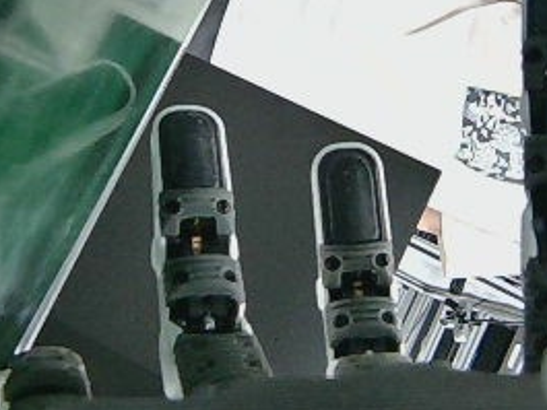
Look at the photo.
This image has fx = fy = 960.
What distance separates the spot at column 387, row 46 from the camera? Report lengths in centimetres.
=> 120.7 centimetres.
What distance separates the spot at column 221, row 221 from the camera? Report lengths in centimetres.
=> 22.5 centimetres.
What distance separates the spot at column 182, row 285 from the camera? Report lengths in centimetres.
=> 21.8 centimetres.
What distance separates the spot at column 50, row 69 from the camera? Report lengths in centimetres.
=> 13.1 centimetres.
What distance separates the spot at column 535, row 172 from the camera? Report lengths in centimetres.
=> 17.7 centimetres.
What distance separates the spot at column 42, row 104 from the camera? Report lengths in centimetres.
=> 13.8 centimetres.
